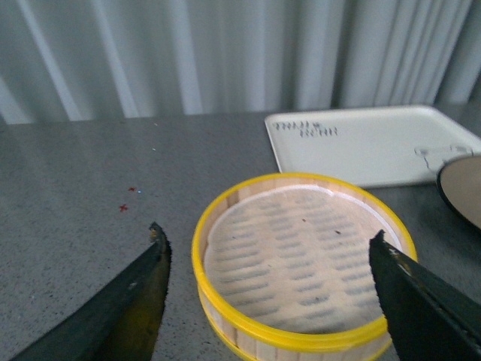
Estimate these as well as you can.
Q1. Would the yellow-rimmed wooden steamer basket at (281,242) remain out ahead of the end effector after it moves 300 millimetres forward?
A1. nope

Q2. How far must I translate sideways so my jaws align with the yellow-rimmed wooden steamer basket at (281,242), in mm?
A2. 39 millimetres to the right

